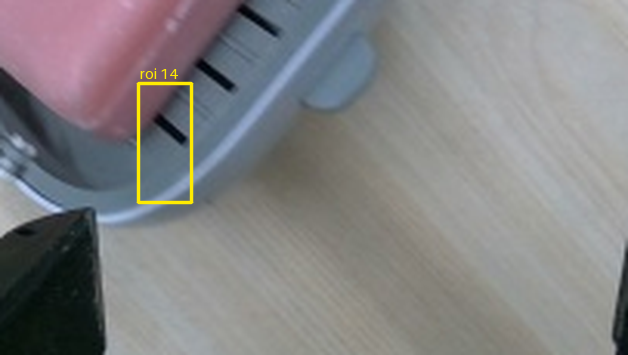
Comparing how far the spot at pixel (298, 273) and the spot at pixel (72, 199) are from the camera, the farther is the spot at pixel (298, 273).
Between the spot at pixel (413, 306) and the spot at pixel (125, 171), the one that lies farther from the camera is the spot at pixel (413, 306).
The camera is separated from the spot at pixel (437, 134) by 20.1 centimetres.
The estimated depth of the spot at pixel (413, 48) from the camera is 20.1 centimetres.
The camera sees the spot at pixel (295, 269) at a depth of 20.0 centimetres.
